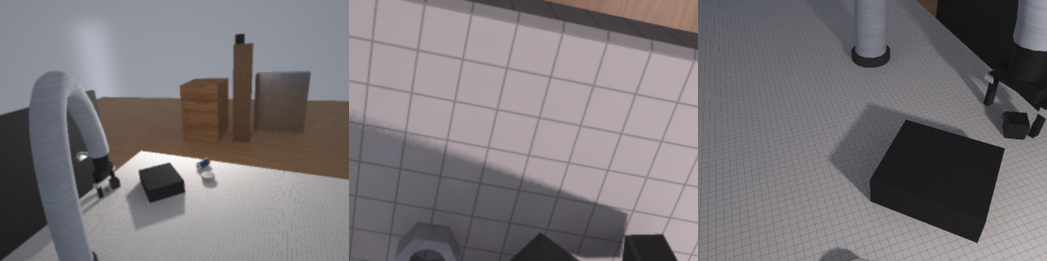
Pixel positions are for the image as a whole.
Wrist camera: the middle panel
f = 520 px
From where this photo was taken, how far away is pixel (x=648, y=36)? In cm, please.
Approximately 13.3 centimeters.
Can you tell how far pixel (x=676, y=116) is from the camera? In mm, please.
Approximately 135 millimeters.
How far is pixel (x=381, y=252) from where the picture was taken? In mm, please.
Approximately 146 millimeters.
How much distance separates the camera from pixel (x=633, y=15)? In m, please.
Approximately 0.868 meters.
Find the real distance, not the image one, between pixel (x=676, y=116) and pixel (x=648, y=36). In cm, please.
Approximately 2.1 centimeters.
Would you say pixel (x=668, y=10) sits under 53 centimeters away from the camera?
No.
